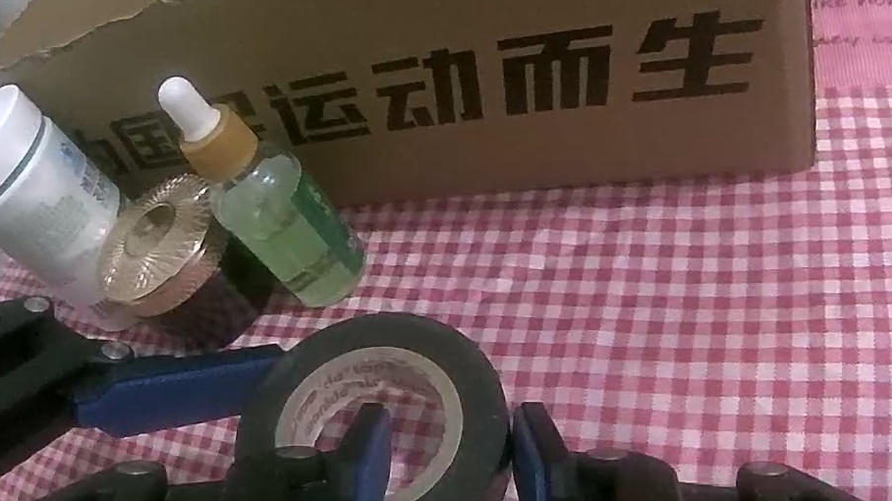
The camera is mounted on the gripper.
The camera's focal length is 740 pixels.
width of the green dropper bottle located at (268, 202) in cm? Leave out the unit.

3.2

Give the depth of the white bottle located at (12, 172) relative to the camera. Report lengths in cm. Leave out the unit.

24.0

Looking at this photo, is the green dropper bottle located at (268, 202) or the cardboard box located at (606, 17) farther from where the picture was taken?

green dropper bottle

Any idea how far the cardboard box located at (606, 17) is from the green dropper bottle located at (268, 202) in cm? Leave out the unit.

11.7

